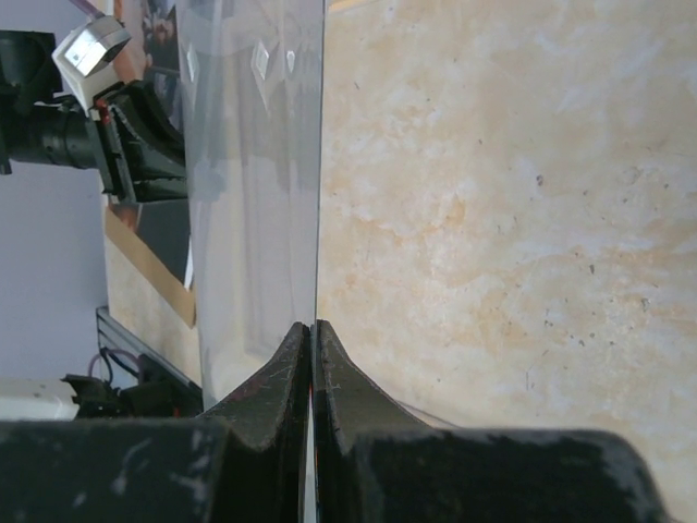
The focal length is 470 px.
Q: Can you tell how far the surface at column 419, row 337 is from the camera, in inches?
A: ~13.6 inches
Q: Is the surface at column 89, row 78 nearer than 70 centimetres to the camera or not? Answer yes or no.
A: yes
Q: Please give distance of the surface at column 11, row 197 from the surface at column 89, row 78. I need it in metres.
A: ~0.478 metres
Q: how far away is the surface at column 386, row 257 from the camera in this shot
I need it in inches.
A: ~14.1 inches
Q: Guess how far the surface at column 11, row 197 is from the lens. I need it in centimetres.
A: ~72.9 centimetres
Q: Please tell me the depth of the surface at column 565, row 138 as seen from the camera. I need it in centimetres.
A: ~26.0 centimetres
